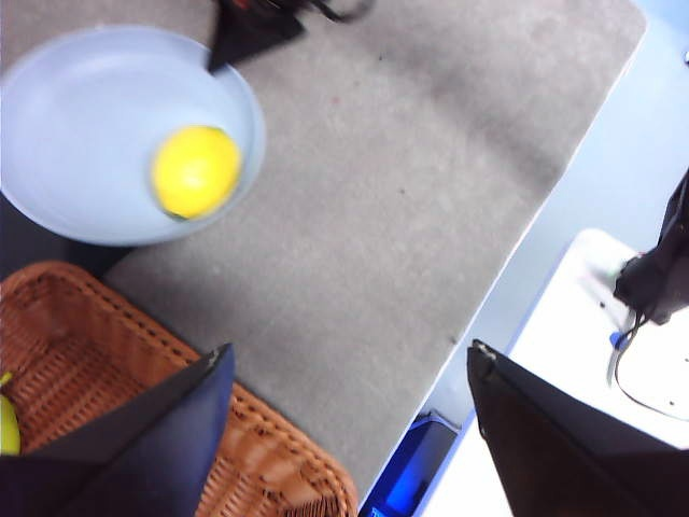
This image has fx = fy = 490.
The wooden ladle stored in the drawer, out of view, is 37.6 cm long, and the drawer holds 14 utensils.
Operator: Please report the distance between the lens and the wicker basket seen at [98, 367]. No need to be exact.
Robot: Roughly 15 in from the viewpoint.
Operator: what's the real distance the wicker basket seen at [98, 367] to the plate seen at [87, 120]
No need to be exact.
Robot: Looks like 9 in.
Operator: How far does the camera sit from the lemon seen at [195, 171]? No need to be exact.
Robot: 16 in or so.
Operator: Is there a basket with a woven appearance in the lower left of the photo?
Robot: Yes, a basket with a woven appearance is in the lower left.
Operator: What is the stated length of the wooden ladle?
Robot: 37.6 cm
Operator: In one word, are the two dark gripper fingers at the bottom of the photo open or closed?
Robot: Open
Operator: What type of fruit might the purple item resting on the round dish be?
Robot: The item is yellow, not purple; possibly a lemon.
